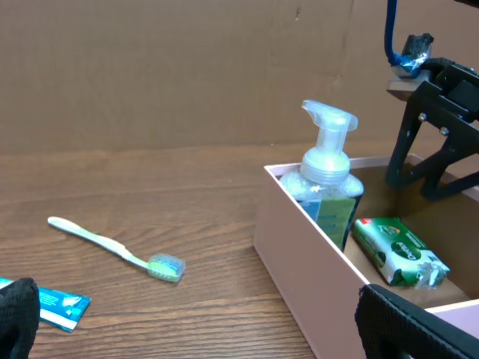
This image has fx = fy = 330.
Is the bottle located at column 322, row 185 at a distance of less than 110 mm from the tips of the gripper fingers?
No.

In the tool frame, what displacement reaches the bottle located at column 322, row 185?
Right by 112 mm / down by 62 mm / forward by 193 mm.

